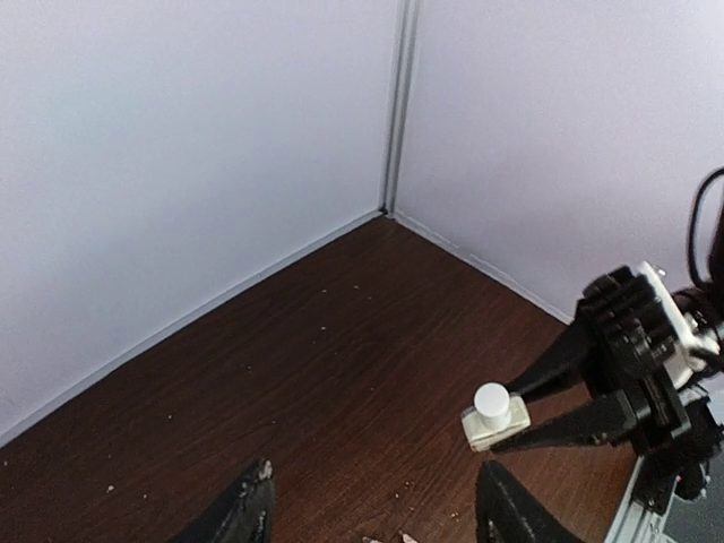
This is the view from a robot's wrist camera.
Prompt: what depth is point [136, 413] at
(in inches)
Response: 18.2 in

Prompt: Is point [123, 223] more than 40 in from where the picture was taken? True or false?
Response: false

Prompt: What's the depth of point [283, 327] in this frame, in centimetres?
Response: 60.8 cm

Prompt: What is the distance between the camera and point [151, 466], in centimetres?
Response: 41.0 cm

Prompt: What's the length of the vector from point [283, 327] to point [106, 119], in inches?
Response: 16.2 in

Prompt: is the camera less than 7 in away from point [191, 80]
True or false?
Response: false

